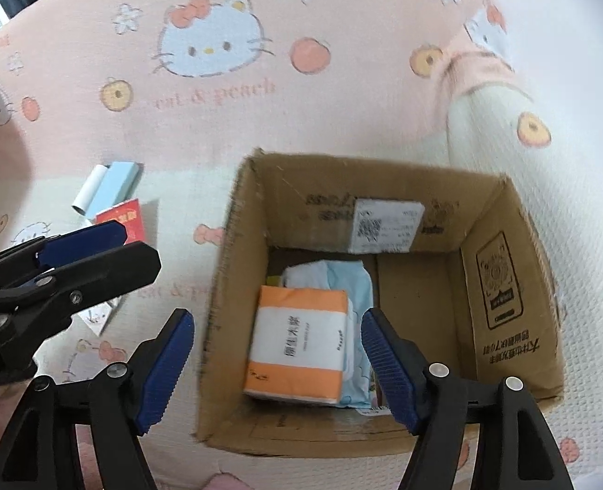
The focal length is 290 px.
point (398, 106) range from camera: 47.6 centimeters
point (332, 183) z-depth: 28.6 centimeters
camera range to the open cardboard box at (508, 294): 25.3 centimeters
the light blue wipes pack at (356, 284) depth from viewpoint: 33.0 centimeters
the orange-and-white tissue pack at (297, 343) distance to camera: 25.6 centimeters
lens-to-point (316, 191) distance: 29.3 centimeters
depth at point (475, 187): 28.3 centimeters
